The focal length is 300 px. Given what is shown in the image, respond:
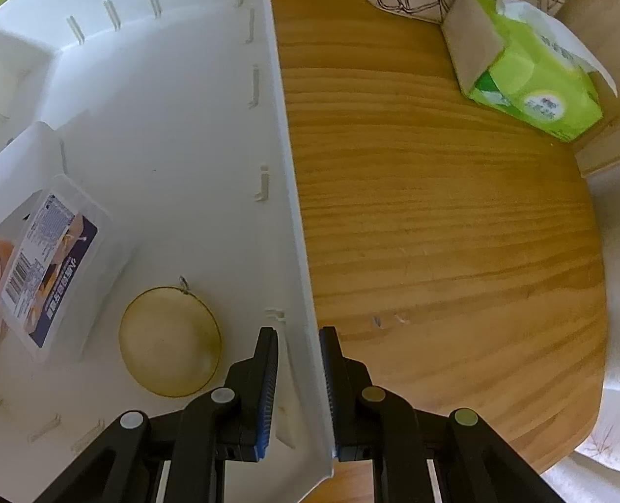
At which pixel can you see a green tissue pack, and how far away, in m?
(525, 68), 0.275 m

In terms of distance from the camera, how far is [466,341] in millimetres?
333

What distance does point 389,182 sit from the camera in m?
0.35

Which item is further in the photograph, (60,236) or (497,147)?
(497,147)

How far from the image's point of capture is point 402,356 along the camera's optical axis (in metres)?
0.32

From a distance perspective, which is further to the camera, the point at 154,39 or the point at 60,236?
the point at 154,39

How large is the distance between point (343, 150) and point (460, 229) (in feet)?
0.58

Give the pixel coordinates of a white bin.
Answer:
(288, 167)

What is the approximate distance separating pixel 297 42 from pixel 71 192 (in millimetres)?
358

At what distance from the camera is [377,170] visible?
0.35 m

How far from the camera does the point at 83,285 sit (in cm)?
23.3

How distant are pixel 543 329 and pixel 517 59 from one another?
0.39m

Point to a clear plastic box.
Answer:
(52,260)

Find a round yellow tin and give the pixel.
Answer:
[168,348]

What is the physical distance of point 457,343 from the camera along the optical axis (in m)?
0.33

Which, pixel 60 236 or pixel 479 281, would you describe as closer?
pixel 60 236

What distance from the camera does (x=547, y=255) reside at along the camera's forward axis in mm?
370

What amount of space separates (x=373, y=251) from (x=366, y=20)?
0.39 meters

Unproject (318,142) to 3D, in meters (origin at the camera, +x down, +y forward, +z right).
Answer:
(-0.129, 0.344, 0.010)

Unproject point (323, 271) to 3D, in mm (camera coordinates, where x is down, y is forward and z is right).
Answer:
(22, 324, 14)

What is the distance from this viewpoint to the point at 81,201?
0.23m
